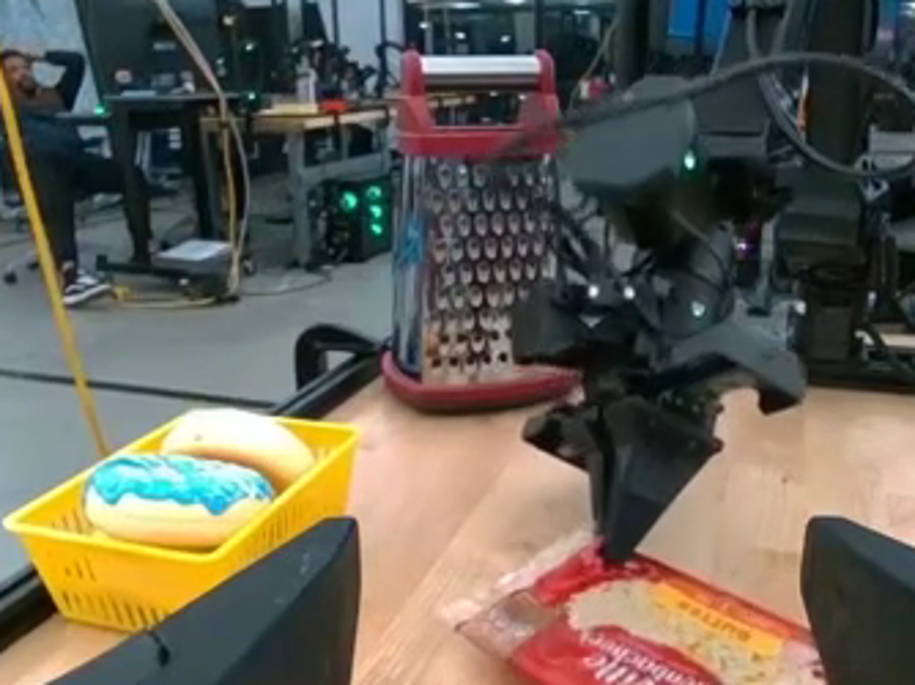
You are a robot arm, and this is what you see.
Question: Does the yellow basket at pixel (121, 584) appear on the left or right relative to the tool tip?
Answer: Left.

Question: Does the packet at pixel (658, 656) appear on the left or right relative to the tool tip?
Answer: Right.

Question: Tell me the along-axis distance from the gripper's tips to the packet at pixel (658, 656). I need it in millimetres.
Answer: 213mm.

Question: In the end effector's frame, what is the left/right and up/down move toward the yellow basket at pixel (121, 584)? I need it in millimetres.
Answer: 175mm to the left; 155mm down.

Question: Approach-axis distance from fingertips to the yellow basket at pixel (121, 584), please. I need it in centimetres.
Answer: 23.6cm.

